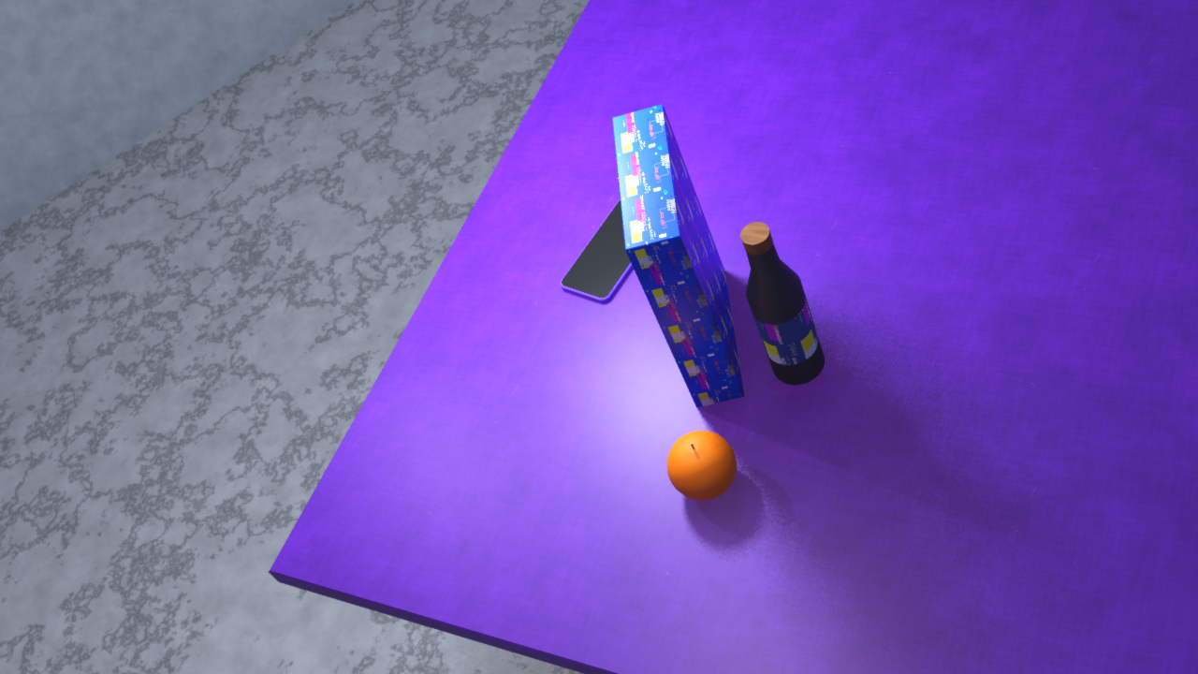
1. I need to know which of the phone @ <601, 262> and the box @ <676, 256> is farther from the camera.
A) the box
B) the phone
B
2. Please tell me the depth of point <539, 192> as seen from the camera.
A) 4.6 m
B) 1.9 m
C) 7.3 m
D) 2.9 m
B
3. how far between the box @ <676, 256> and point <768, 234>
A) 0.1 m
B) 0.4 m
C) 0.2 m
A
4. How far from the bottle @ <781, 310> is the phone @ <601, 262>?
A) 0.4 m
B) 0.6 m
A
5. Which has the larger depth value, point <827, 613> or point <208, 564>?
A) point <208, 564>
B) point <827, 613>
A
